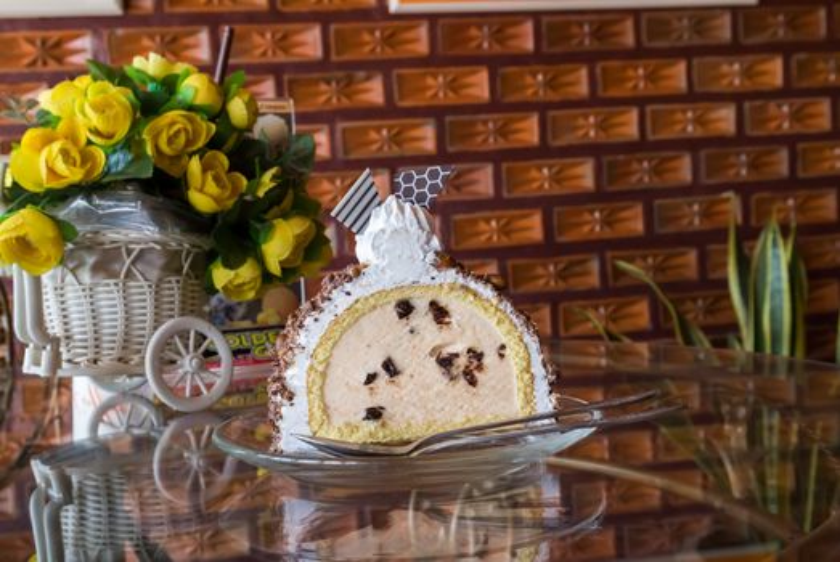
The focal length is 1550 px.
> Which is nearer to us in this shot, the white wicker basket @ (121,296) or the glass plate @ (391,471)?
glass plate
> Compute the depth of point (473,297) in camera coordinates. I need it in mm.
672
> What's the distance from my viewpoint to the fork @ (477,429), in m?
0.605
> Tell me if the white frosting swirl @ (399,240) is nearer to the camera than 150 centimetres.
yep
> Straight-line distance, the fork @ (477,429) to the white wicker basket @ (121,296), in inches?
10.7
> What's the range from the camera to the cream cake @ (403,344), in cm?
67.2
